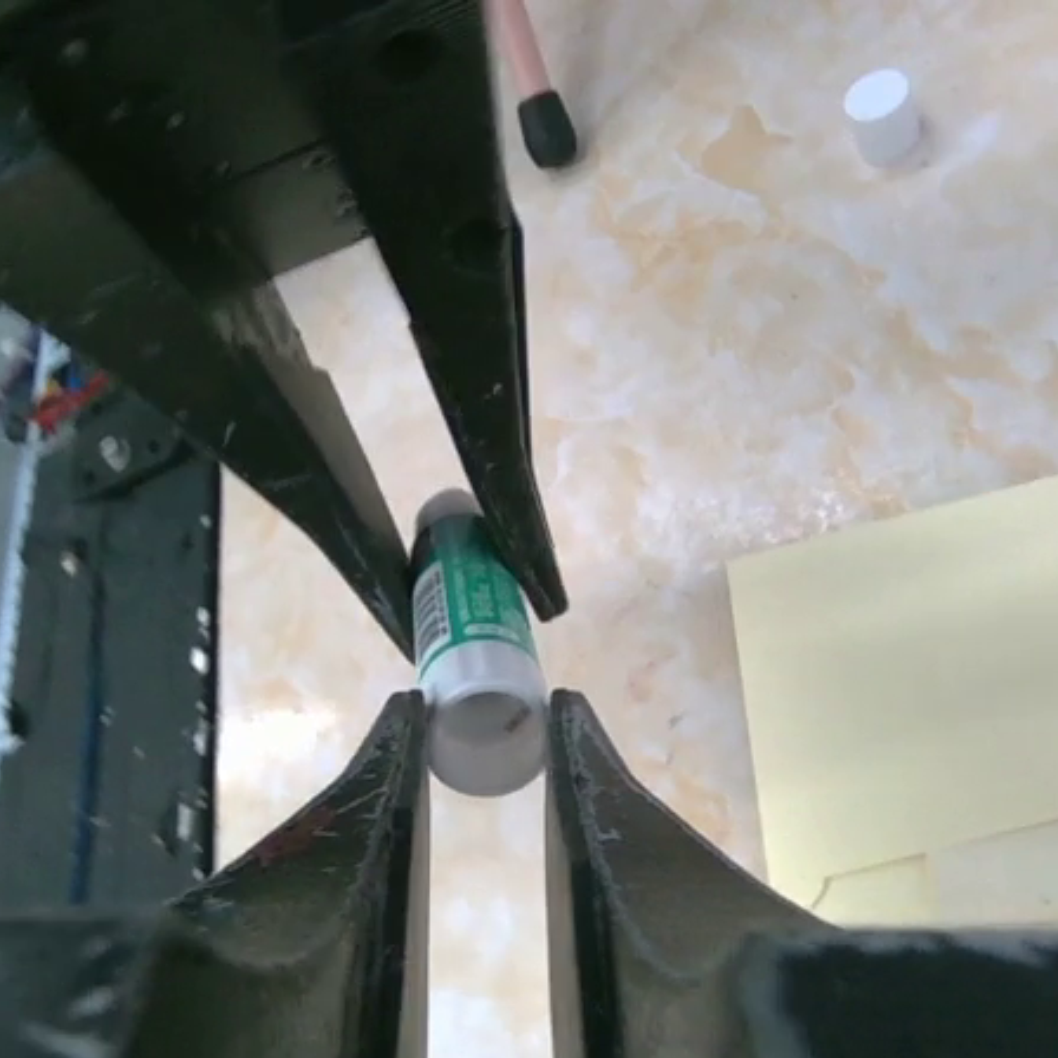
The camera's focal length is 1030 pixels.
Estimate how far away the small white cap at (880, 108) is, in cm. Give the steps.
Real span ~ 3.0 cm
Edge pixels: (869, 72), (899, 164)
Span in pixels = sqrt((899 - 869)**2 + (164 - 72)**2) = 97 px
Distance from the camera = focal length * real span / span in pixels = 1030 * 3.0 / 97 = 31.9 cm
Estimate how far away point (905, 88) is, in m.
0.311
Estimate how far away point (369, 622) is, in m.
0.365
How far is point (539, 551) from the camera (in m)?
0.177
